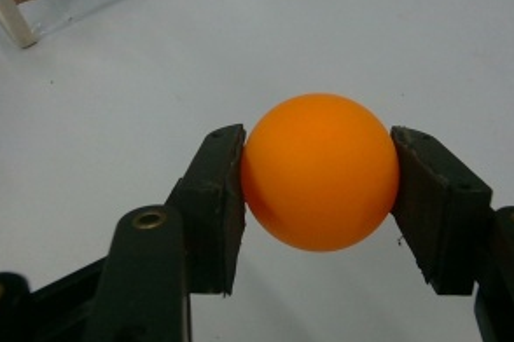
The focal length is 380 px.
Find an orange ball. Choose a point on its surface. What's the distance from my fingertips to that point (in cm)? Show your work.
Where the fingertips would meet: pixel (316, 156), depth ≈ 11.2 cm
Orange ball: pixel (319, 163), depth ≈ 7.6 cm
Ahead = object depth - fingertip depth = 7.6 - 11.2 = -3.6 cm
Right of the fingertips ≈ -0.2 cm
Down from the fingertips ≈ -0.1 cm
Distance = √(ahead² + right² + down²) = √((-3.6)² + (-0.2)² + (-0.1)²) = 3.6 cm
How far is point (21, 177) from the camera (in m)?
0.197
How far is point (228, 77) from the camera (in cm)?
23.3
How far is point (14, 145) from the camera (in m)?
0.206
